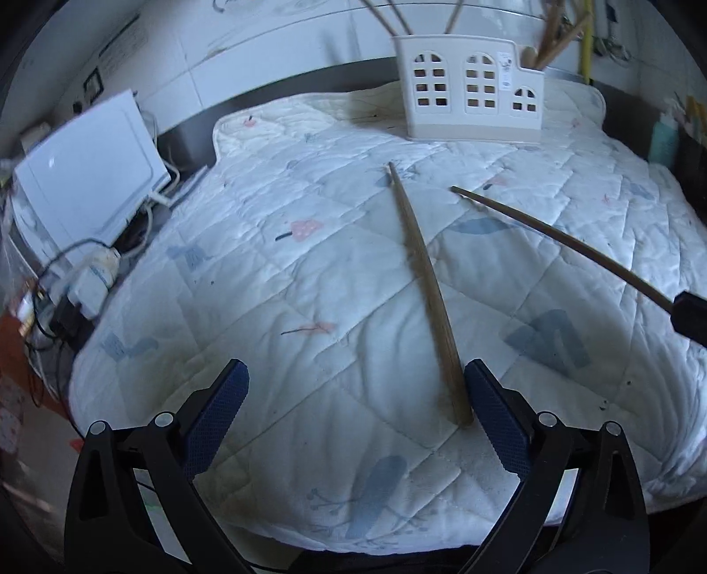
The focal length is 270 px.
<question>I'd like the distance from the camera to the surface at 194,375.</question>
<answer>138 millimeters</answer>
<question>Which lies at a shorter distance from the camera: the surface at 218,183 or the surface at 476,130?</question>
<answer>the surface at 476,130</answer>
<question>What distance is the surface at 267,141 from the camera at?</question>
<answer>419 millimeters</answer>
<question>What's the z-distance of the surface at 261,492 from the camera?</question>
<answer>91 millimeters</answer>
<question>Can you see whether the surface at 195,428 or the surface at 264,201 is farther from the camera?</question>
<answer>the surface at 264,201</answer>
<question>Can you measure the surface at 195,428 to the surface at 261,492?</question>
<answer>57 millimeters</answer>
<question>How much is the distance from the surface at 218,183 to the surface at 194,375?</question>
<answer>309 millimeters</answer>
